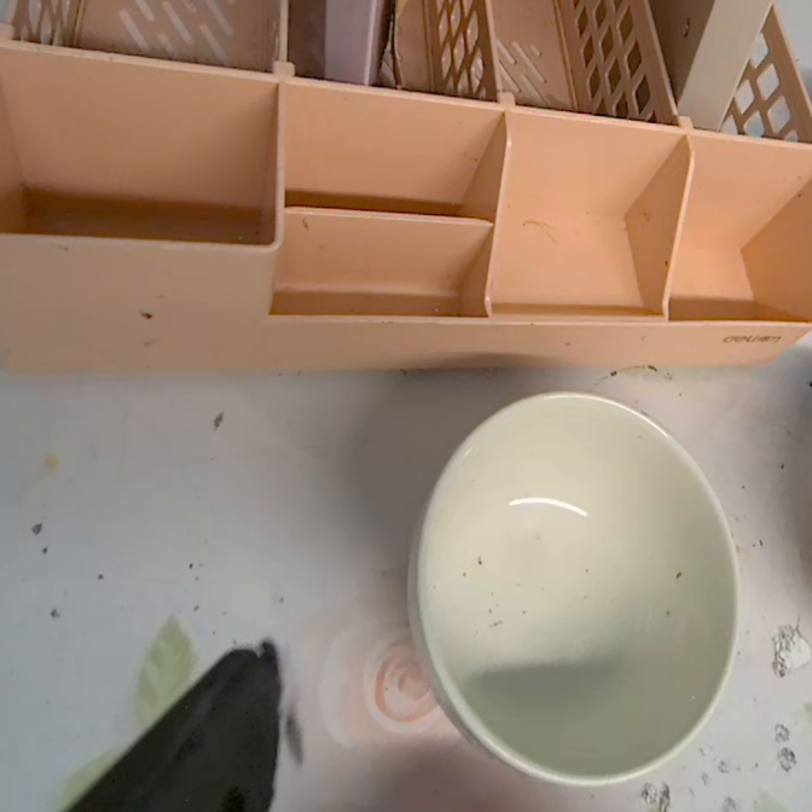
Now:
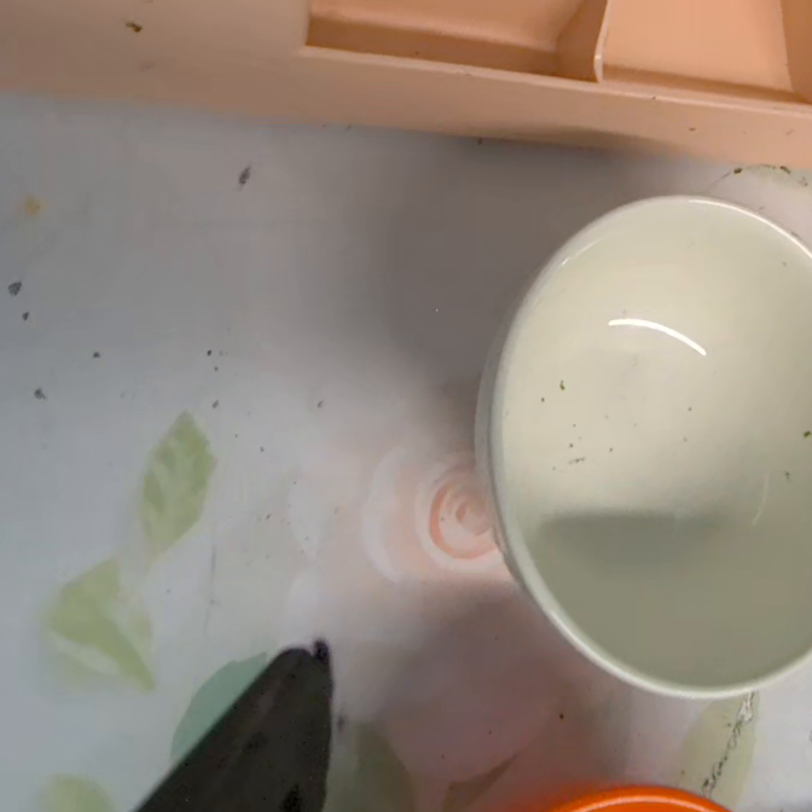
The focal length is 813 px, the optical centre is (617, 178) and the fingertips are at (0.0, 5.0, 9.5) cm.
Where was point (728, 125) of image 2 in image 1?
[593, 337]
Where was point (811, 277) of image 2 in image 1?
[662, 446]
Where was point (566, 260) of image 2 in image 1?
[465, 456]
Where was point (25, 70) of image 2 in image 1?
[56, 357]
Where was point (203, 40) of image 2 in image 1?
[195, 319]
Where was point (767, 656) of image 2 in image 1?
[655, 752]
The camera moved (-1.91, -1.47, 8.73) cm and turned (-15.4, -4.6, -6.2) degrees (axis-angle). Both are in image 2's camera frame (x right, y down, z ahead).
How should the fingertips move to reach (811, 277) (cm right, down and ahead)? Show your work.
In image 1: (662, 446)
Lens distortion: small
Corrected for the turn = (662, 446) rotated by (15.4, 4.6, 6.2) degrees = (708, 226)
Shift in x = 708 − 811 = -103 px
Pixels from centre = 708 − 617 = 91 px
Depth = (focal length × move right − pixels from centre × move ahead) / shift = (813 × (-1.91) − 91 × 8.73) / (-103) = (-1552.83 − 794.43) / (-103) = -2347.26 / (-103) = 22.8 cm
Right of the camera ≈ 5.4 cm
Down from the camera ≈ 2.6 cm
From the fingertips = (right, down, depth) − fingertips = (5.4, 2.6, 22.8) − (0.0, 5.0, 9.5) = (5.4, -2.4, 13.3) cm
Between the fingers? no
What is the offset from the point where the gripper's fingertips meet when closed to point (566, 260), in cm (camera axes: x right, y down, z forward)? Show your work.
In image 1: (465, 456)
Lens distortion: small, but non-square pixels can throw off triangulation
Depth ≈ 21.1 cm
Right of the camera = (x − centre x) × depth / focal length = (566 − 617) × 21.1 / 813 = -1.3 cm
Down from the camera = (y − centre y) × depth / focal length = (260 − 178) × 21.1 / 813 = 2.1 cm
From the fingertips = (right, down, depth) − fingertips = (-1.3, 2.1, 21.1) − (0.0, 5.0, 9.5) = (-1.3, -2.9, 11.6) cm
Between the fingers? no
